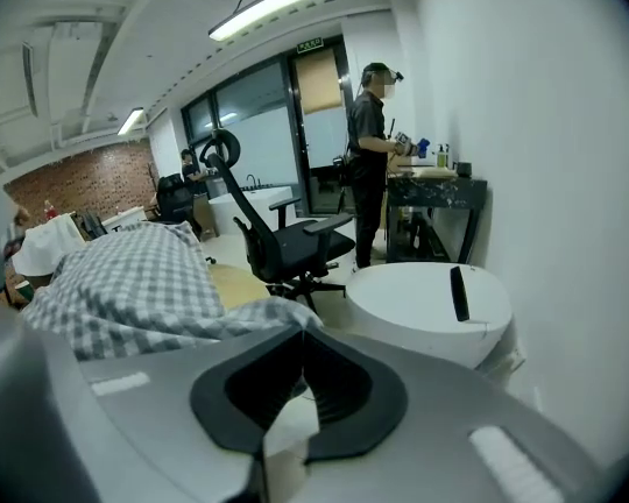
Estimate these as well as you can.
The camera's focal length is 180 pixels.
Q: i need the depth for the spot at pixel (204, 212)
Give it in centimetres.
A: 246.2 centimetres
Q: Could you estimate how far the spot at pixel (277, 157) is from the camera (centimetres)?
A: 262.0 centimetres
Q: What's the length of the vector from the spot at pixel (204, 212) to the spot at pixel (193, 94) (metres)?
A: 2.509 metres
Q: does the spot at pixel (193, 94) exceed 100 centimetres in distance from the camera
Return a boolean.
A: true
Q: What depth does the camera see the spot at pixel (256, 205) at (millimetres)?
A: 2278 millimetres
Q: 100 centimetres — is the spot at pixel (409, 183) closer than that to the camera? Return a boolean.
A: true
